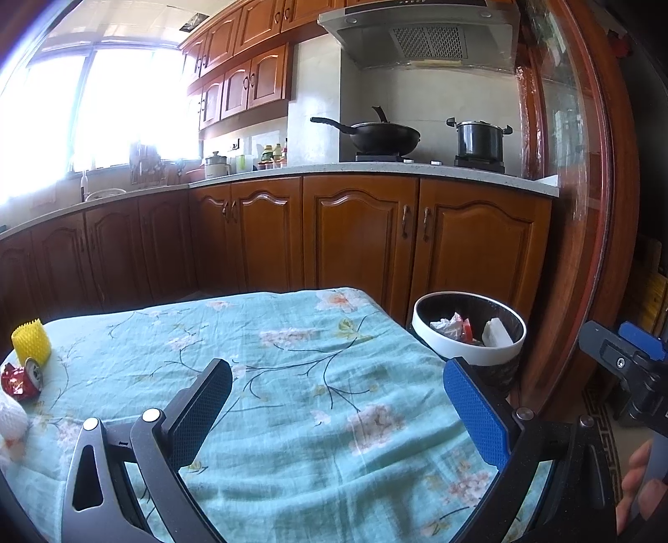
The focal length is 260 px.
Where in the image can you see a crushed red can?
(21,380)

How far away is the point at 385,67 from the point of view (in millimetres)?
1244

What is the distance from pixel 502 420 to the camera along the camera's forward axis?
62 mm

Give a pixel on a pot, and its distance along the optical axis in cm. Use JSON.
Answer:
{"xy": [478, 139], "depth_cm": 88.8}

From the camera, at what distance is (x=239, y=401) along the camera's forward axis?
28.2cm

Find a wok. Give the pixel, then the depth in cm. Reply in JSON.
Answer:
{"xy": [384, 136], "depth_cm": 104.4}

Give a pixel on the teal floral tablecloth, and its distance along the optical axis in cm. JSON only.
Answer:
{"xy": [292, 359], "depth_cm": 36.9}

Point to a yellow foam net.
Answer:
(31, 342)

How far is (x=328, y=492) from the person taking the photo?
18.0cm

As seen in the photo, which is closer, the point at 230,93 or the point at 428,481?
the point at 428,481

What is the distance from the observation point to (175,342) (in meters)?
0.384

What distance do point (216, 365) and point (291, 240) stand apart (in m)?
1.170

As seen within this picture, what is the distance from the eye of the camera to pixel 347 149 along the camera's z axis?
4.413 feet

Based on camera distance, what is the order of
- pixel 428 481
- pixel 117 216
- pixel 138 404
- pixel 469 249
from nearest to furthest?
pixel 428 481 < pixel 138 404 < pixel 469 249 < pixel 117 216

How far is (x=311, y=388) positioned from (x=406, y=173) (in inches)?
32.42

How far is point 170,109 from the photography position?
1.428 metres

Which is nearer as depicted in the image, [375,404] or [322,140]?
[375,404]

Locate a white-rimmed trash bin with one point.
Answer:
(467, 351)

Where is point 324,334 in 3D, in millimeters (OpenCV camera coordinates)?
(-18, 86, 432)

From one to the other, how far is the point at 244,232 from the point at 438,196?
1.019 meters

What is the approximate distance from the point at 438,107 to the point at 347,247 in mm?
1067

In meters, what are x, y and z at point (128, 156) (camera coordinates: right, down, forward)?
(-1.502, -0.924, 1.271)

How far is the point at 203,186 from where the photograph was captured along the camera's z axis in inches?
56.66
